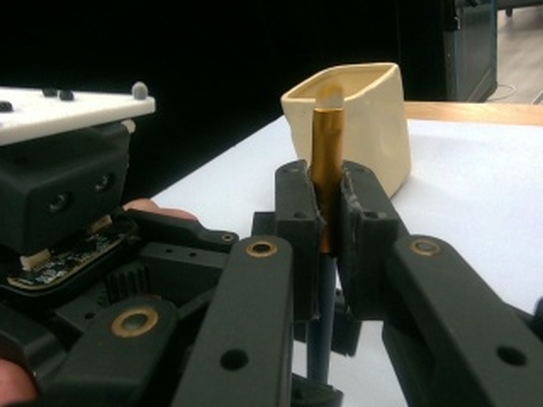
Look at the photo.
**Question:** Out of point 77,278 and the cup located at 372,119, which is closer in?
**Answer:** Point 77,278.

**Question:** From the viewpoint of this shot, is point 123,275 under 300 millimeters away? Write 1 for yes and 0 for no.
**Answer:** 1

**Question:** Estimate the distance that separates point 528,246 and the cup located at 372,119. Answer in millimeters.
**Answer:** 143 millimeters.

